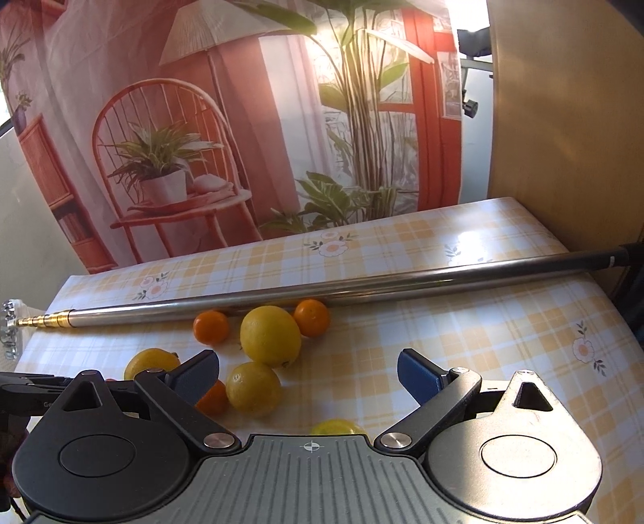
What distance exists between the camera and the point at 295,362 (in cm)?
27.9

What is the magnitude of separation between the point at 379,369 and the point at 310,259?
185 millimetres

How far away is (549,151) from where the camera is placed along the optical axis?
12.57 inches

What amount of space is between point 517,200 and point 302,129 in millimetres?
445

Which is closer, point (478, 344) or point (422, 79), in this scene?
point (478, 344)

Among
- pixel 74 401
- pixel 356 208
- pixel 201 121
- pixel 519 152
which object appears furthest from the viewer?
pixel 356 208

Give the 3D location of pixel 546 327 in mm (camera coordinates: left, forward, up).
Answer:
(-243, 234, -46)

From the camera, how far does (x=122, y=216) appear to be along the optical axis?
0.745m

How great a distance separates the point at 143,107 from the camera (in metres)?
0.529

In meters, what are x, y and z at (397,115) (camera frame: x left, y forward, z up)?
(-0.179, 0.522, 0.335)

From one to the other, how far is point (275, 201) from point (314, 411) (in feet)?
1.856

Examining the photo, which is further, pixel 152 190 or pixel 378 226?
pixel 152 190

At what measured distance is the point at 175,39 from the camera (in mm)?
421

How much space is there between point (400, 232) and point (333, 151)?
11.83 inches

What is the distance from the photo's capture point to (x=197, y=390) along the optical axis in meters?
0.106

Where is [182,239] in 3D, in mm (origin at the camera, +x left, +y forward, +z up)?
(358, 791, 120)

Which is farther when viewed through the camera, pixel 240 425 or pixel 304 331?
pixel 304 331

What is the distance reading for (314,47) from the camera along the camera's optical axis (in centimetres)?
44.5

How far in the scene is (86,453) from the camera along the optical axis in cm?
4.3

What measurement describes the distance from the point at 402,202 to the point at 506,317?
44.9 centimetres

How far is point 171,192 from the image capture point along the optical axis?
2.270 feet

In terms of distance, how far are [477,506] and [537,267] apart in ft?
1.080

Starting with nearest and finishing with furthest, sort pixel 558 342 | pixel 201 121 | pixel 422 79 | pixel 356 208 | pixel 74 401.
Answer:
pixel 74 401, pixel 558 342, pixel 422 79, pixel 201 121, pixel 356 208
